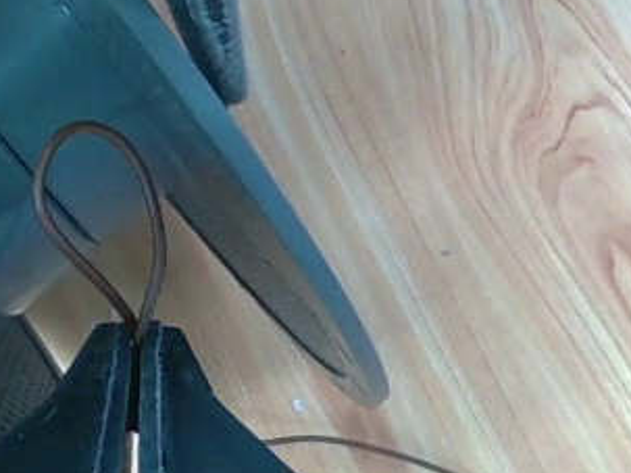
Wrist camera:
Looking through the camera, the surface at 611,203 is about 29.4 centimetres away.
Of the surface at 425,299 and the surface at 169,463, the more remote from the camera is the surface at 425,299.
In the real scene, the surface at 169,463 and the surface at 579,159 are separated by 23.2 centimetres, point to point.
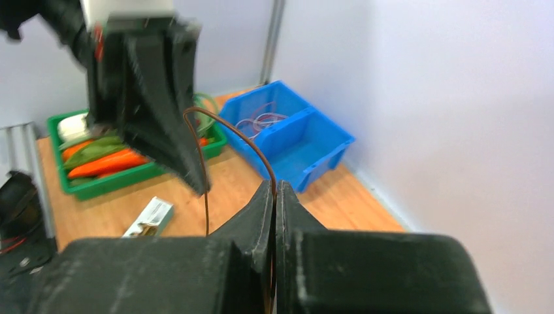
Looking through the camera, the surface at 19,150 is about 66.7 centimetres away.
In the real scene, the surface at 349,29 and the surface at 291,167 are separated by 39.0 centimetres, point to point.
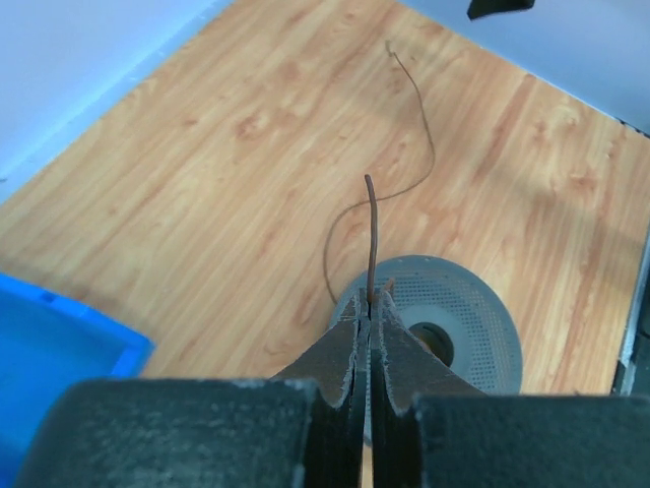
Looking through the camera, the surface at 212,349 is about 46.9 centimetres away.
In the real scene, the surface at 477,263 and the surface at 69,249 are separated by 46.7 centimetres, point to point.
